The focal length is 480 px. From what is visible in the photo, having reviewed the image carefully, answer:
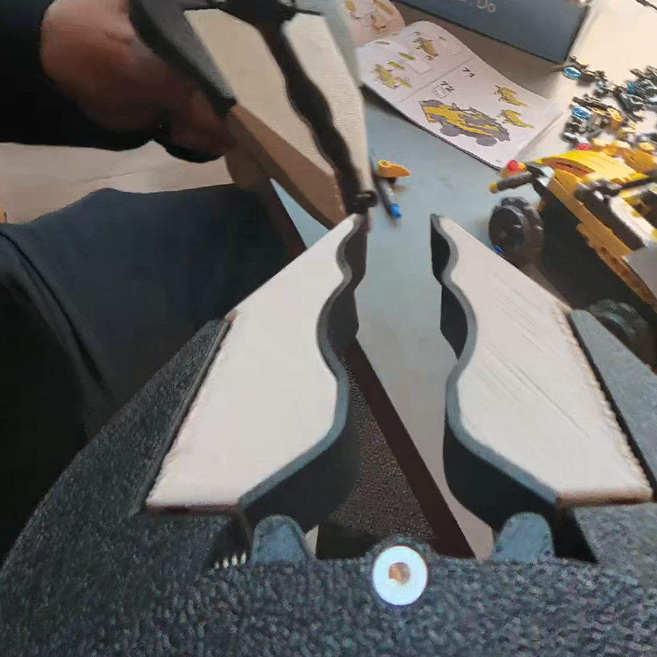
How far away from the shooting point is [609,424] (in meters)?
0.070

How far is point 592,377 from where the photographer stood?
7.7 centimetres

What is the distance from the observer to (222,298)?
40.8 cm

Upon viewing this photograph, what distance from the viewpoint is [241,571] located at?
0.190 ft

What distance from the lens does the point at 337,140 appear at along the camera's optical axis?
0.625 ft

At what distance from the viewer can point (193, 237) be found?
16.92 inches

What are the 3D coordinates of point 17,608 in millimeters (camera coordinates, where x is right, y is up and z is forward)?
(-33, -30, 63)

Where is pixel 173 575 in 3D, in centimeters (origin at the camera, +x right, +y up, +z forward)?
(-1.7, -2.7, 6.3)

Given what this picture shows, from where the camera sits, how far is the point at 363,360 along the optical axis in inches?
9.22

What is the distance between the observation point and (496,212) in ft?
0.832

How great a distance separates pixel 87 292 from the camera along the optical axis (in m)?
0.371

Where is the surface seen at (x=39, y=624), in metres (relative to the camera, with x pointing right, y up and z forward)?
(-0.030, -0.030, 0.061)
